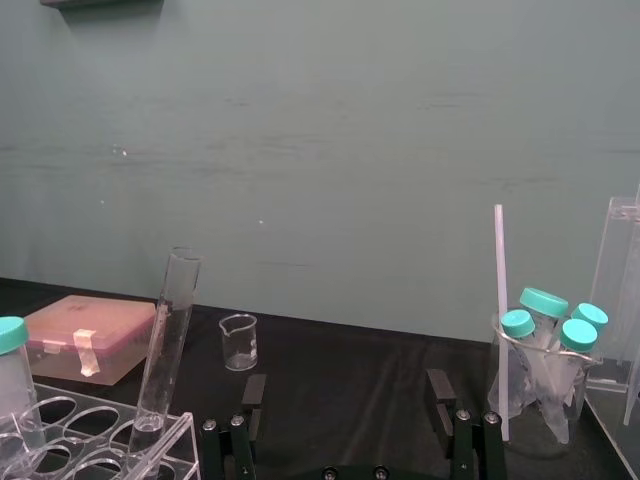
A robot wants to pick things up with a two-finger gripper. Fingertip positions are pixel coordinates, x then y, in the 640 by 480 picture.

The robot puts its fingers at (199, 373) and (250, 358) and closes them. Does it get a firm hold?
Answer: No

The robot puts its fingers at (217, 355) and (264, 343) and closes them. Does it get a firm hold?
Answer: Yes

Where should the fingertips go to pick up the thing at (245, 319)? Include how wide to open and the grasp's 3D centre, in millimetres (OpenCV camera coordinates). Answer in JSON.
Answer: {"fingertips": [[211, 350], [267, 343]], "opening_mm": 59, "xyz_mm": [-92, 109, 428]}

